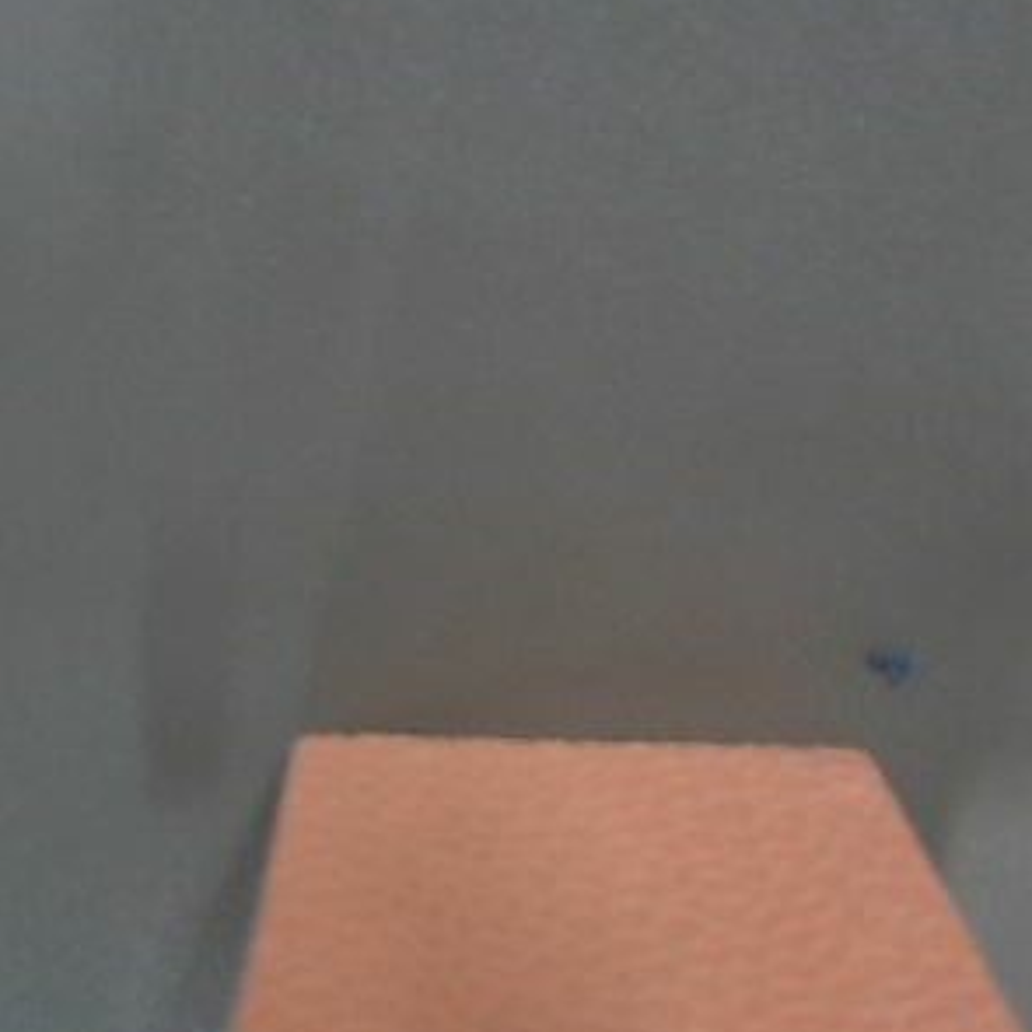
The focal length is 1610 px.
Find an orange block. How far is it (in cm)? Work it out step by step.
Location: (554, 967)
Edges: (250, 967), (984, 967)
Size in the image = 984 - 250 = 734 px
True size: about 5.8 cm
Distance = focal length * true size / size in the image = 1610 * 5.8 / 734 = 12.7 cm
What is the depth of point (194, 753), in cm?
17.6
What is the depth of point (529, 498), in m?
0.168
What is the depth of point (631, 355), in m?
0.164
